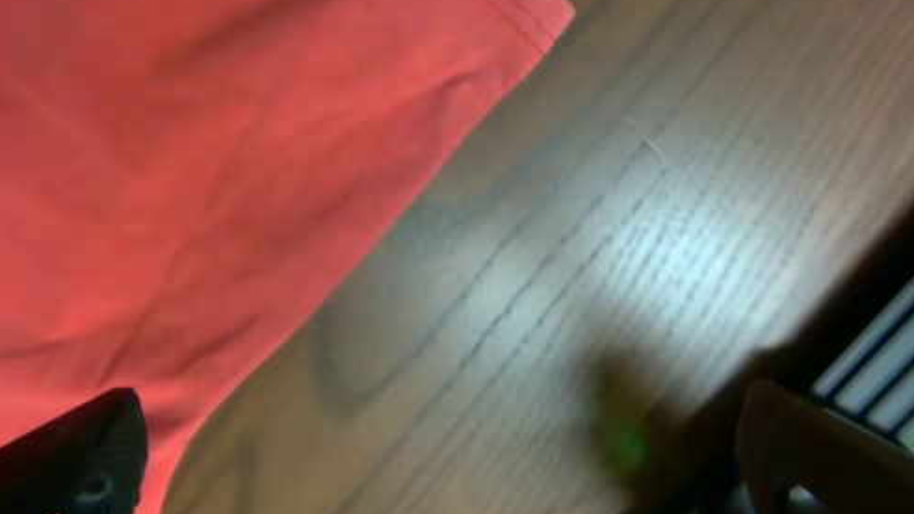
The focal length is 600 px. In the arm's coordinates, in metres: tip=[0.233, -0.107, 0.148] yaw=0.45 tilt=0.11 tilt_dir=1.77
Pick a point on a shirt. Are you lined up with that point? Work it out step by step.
Shirt: pixel (90, 125)
Where the gripper would land: (428, 174)
Gap right in the picture ≈ -0.136 m
Gap up in the picture ≈ 0.020 m
Picture right, in the arm's axes = (cos(yaw), sin(yaw)) = (cos(0.45), sin(0.45)) = (0.900, 0.435)
Picture up, in the arm's axes = (-sin(yaw), cos(yaw)) = (-0.435, 0.900)
Move = gap right · picture right + gap up · picture up = -0.136 · (0.900, 0.435) + 0.020 · (-0.435, 0.900) = (-0.131, -0.041) m
Target = tip + move = (0.233, -0.107) + (-0.131, -0.041) = (0.102, -0.148) m
Distance to move = √((-0.131)² + (-0.041)²) = 0.137 m
Lined up (within 0.02 m)? 0.137 ≥ 0.02, so no
